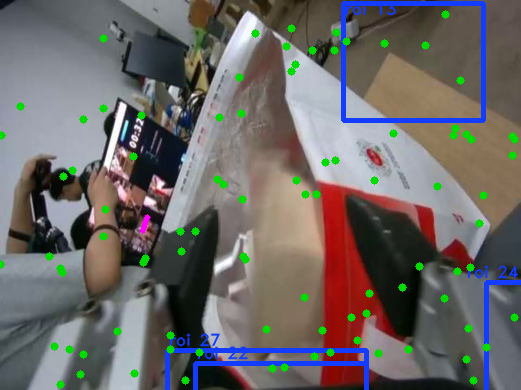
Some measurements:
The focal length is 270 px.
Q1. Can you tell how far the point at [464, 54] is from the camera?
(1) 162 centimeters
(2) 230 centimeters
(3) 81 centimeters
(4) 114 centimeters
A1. 4

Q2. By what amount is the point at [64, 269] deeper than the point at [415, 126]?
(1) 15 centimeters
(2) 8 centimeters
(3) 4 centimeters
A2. 1

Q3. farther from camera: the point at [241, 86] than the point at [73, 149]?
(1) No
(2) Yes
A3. 1

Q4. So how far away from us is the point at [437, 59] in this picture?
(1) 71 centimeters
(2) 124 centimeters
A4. 2

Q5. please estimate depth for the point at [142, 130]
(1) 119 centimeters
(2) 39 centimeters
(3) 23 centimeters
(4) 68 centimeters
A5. 1

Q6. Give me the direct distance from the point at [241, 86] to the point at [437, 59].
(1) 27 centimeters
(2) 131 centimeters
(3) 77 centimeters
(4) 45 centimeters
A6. 2

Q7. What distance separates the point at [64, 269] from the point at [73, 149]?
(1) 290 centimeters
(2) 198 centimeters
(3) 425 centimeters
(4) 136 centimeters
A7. 1

